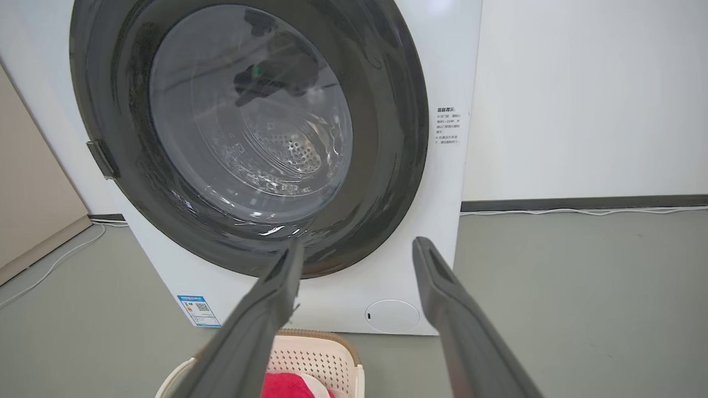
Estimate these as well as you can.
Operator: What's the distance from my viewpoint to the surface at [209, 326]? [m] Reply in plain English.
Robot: Relative to the camera, the surface at [209, 326] sits at a depth of 0.680 metres.
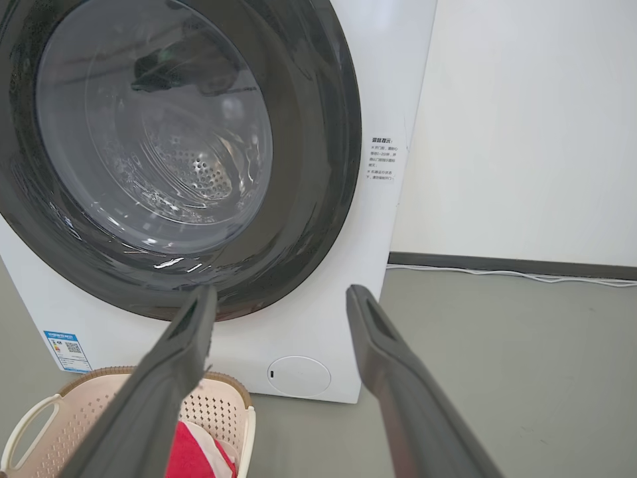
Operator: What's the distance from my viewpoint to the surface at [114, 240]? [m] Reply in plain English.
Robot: Relative to the camera, the surface at [114, 240] sits at a depth of 0.448 metres.
